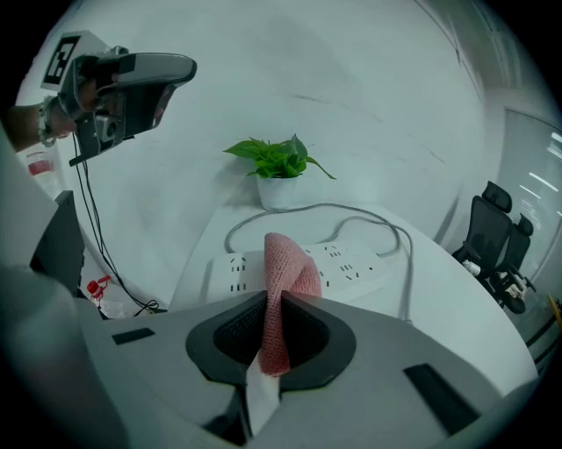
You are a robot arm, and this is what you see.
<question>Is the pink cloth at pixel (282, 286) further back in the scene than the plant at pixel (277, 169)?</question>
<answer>no</answer>
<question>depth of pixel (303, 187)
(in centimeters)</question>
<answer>~40.3 cm</answer>
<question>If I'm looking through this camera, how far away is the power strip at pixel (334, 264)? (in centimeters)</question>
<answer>~15.7 cm</answer>
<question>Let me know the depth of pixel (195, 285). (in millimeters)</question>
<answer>~145 mm</answer>
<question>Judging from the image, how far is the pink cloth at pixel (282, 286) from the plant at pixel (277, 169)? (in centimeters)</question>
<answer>~23.4 cm</answer>
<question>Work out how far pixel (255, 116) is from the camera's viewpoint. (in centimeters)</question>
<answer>~28.3 cm</answer>
